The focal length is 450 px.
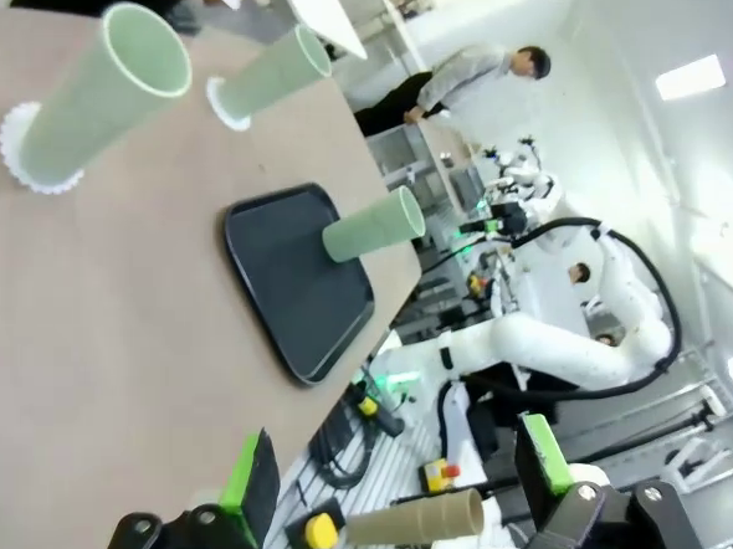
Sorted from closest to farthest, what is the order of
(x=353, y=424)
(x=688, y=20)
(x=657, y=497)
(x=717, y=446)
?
(x=657, y=497) < (x=353, y=424) < (x=717, y=446) < (x=688, y=20)

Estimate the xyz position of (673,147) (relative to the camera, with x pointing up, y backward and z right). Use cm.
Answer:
(111.6, -322.0, 268.5)

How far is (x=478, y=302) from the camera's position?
2.58 meters

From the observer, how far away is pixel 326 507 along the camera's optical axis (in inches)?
28.75

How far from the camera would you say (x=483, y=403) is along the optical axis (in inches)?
112.09

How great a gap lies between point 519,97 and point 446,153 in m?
3.05

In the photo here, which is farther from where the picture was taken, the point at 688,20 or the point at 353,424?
the point at 688,20

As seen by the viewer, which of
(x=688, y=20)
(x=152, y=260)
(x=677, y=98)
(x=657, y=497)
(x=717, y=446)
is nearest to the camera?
(x=657, y=497)

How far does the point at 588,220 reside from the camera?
1045 millimetres

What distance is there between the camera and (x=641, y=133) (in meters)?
3.79

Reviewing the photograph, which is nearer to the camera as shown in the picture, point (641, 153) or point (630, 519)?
point (630, 519)

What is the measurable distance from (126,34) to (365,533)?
82.9cm

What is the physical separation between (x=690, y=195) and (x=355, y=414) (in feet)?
12.51

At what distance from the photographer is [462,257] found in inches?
99.74

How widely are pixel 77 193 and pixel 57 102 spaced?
0.11 m

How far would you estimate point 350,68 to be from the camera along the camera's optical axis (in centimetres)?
395.6

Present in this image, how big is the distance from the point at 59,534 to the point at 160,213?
0.34 metres

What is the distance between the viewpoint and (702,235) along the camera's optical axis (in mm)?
3194

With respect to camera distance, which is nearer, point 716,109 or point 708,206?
point 716,109

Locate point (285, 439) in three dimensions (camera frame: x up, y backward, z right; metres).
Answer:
(-0.194, -0.508, -0.096)

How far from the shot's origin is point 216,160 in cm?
57.9

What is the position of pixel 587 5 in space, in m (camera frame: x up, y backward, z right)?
(2.691, -3.594, 2.198)

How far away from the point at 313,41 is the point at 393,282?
1.817 feet
